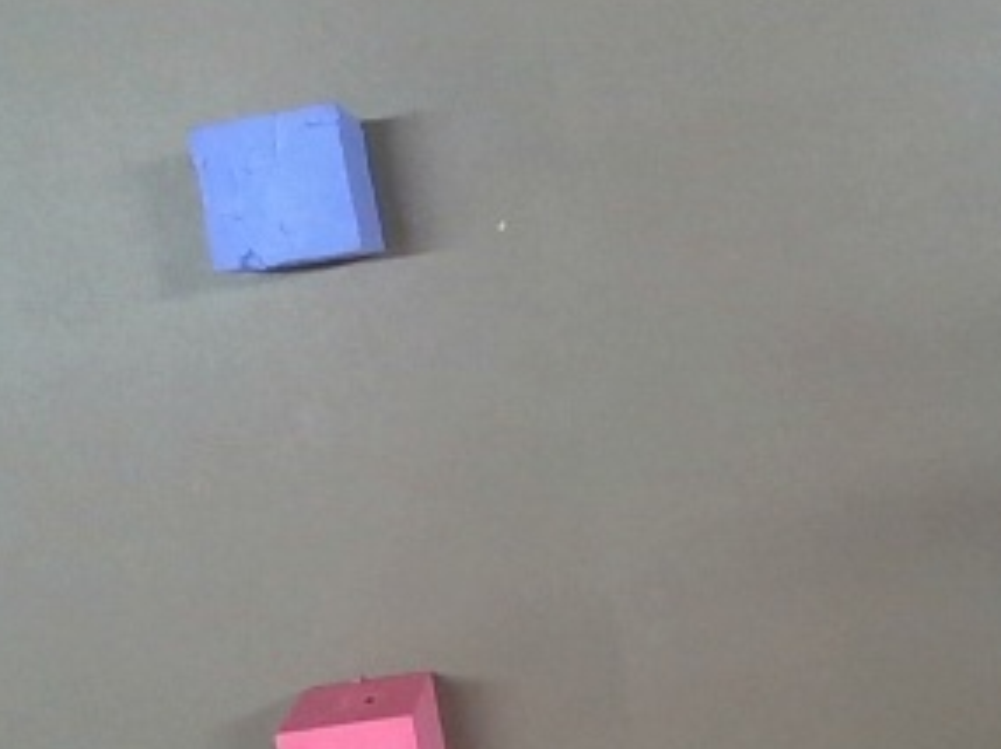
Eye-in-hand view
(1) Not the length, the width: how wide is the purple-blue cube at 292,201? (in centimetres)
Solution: 7
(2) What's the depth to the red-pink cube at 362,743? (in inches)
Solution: 23
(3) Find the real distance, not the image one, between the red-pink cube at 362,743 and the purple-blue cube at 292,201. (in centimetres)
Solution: 23
